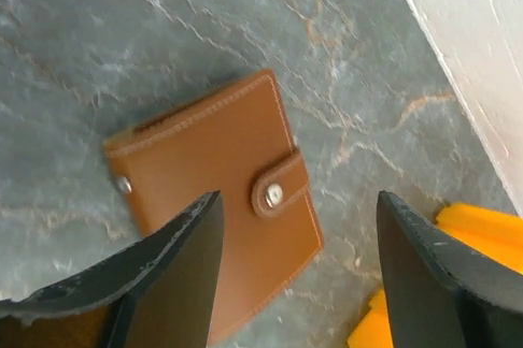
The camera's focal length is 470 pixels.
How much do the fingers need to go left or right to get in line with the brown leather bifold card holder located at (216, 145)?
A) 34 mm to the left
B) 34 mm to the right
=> A
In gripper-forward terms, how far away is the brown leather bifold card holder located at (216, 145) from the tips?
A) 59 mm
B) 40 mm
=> B
